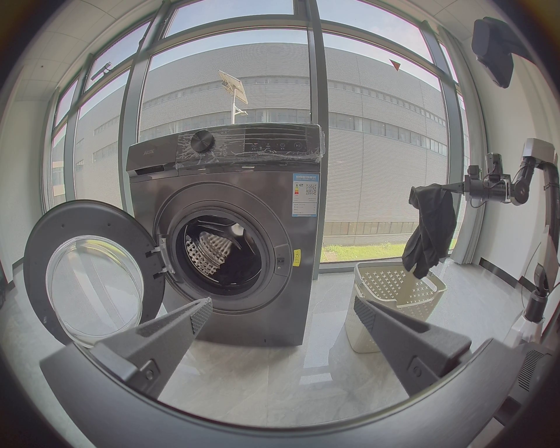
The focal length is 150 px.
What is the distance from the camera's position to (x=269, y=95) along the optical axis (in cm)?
84.1

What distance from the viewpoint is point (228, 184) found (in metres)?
0.366

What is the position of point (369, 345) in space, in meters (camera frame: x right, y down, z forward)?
(0.382, 0.520, 0.472)

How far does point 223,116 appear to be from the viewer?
874mm

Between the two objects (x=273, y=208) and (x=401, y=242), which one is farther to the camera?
(x=401, y=242)

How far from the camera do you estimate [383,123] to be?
852 mm

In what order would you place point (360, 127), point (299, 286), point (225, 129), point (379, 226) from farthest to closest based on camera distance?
point (379, 226)
point (360, 127)
point (299, 286)
point (225, 129)

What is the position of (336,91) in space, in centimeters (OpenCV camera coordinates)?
(38.6, -90.0, 78.7)

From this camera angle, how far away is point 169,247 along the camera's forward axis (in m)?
0.419

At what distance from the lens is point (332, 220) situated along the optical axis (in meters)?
1.037

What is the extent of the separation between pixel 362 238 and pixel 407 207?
49.7cm

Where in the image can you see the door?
(87,274)

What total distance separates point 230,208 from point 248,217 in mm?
55

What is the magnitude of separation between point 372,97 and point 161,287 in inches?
63.41

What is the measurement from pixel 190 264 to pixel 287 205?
0.417 m

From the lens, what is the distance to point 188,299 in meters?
0.471

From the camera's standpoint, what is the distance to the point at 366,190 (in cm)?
98.3

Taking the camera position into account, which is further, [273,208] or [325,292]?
[325,292]
